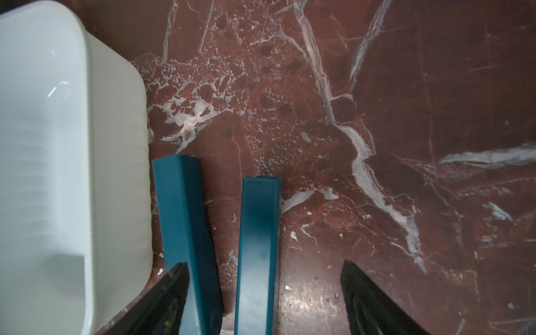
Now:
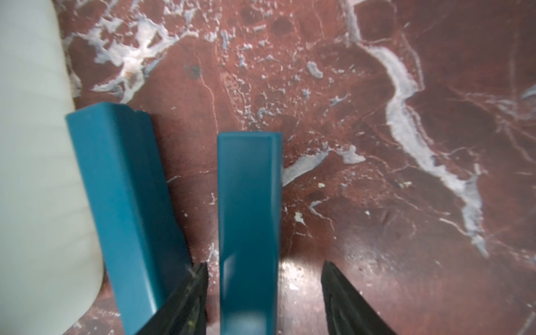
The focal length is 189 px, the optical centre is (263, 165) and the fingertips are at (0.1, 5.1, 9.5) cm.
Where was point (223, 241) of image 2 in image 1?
[241, 251]
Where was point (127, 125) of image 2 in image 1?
[187, 169]
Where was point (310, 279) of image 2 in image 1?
[300, 282]
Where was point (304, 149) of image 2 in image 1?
[298, 187]
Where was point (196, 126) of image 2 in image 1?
[227, 167]
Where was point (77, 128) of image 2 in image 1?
[158, 169]
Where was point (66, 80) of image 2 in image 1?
[146, 133]
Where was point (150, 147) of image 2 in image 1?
[197, 180]
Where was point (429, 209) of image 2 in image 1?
[383, 235]
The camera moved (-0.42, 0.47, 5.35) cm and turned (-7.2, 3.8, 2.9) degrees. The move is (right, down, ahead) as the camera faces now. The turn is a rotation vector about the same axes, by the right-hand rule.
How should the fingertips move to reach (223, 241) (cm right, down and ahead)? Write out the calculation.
In image 1: (241, 251)
Lens distortion: small, but non-square pixels can throw off triangulation
Depth by eye: about 8.2 cm
Right of the camera: about -1.8 cm
Down from the camera: about 3.1 cm
Offset = (right, down, depth) - fingertips = (-1.8, 3.1, 8.2) - (0.1, 5.1, 9.5) = (-1.9, -2.0, -1.3) cm
Between the fingers? no
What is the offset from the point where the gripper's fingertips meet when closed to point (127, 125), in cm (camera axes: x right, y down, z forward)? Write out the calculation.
In image 1: (187, 169)
Lens distortion: small
Corrected for the turn = (187, 169) rotated by (7.2, -3.8, -2.9) degrees = (171, 149)
Disparity in x = 171 - 127 = 44 px
Pixels from centre = 171 - 263 = -92 px
Depth = (focal length * move right - pixels from centre * move ahead) / disparity = (189 * (-0.42) - (-92) * 5.35) / 44 = (-79.38 - (-492.2)) / 44 = 412.82 / 44 = 9.4 cm
Right of the camera: about -6.8 cm
Down from the camera: about -1.8 cm
Offset = (right, down, depth) - fingertips = (-6.8, -1.8, 9.4) - (0.1, 5.1, 9.5) = (-6.9, -6.9, -0.1) cm
Between the fingers? no
